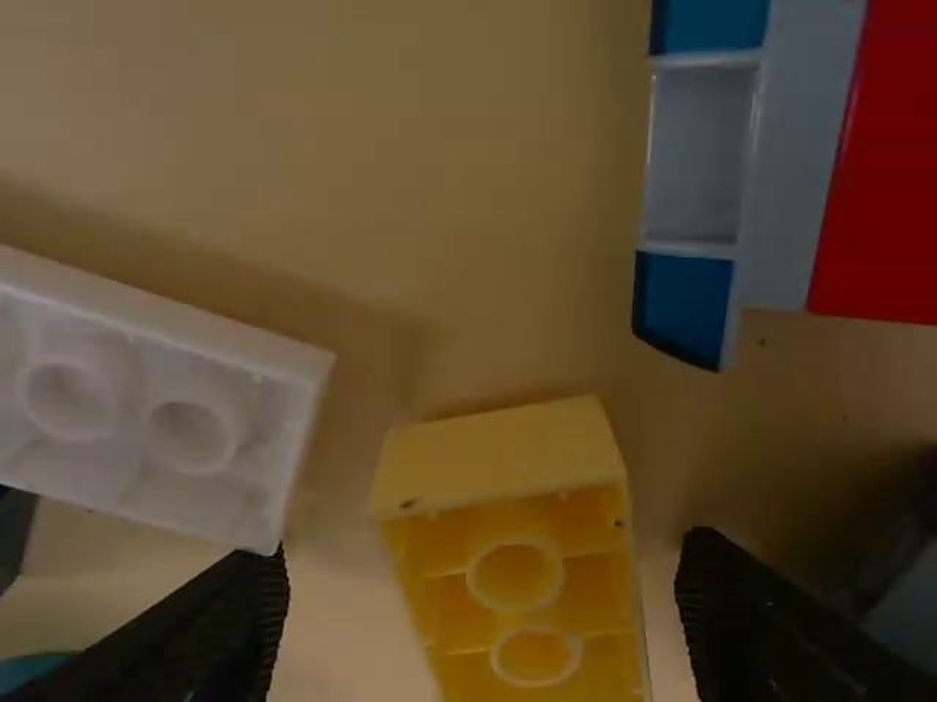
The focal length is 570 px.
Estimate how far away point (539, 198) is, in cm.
7.8
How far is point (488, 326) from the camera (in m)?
0.086
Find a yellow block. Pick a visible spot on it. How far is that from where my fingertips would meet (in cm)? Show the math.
Where the fingertips would meet: pixel (484, 563), depth ≈ 9.5 cm
Yellow block: pixel (502, 512), depth ≈ 7.4 cm
Forward = object depth − fingertip depth = 7.4 − 9.5 = -2.1 cm
Right of the fingertips ≈ 0.2 cm
Down from the fingertips ≈ -1.4 cm
Straight-line distance = √(forward² + right² + down²) = √((-2.1)² + 0.2² + (-1.4)²) = 2.5 cm
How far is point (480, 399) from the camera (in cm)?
9.1
